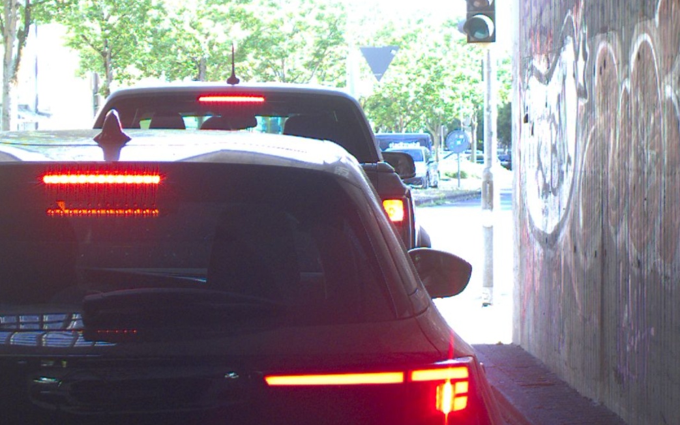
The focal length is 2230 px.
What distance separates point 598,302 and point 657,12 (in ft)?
8.03

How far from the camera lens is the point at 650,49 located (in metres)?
11.1

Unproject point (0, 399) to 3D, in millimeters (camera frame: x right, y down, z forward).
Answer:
(-652, 357, 4292)

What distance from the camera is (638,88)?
37.3ft

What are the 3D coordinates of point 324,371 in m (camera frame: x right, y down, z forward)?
(-0.03, 0.31, 4.40)

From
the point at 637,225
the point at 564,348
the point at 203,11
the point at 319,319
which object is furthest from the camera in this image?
the point at 203,11

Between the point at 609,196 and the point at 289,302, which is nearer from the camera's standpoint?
the point at 289,302

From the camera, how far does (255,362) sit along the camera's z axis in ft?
14.3

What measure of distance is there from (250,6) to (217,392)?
239ft

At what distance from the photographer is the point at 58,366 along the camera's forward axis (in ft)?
14.4

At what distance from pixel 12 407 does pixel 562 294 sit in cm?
1025

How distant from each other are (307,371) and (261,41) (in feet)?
243

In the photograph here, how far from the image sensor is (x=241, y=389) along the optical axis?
433 centimetres

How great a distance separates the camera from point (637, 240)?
1141 cm

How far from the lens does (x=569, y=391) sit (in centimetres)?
1301

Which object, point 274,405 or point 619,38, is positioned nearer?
point 274,405

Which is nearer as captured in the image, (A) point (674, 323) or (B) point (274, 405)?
(B) point (274, 405)

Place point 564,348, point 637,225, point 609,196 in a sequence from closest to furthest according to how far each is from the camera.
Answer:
point 637,225 < point 609,196 < point 564,348

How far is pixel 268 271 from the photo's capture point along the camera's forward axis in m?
4.59

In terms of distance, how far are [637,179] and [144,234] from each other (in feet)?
22.3

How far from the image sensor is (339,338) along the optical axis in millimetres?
4490

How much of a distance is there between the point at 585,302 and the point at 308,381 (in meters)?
8.97

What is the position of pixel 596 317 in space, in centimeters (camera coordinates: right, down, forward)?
(147, 60, 1283)
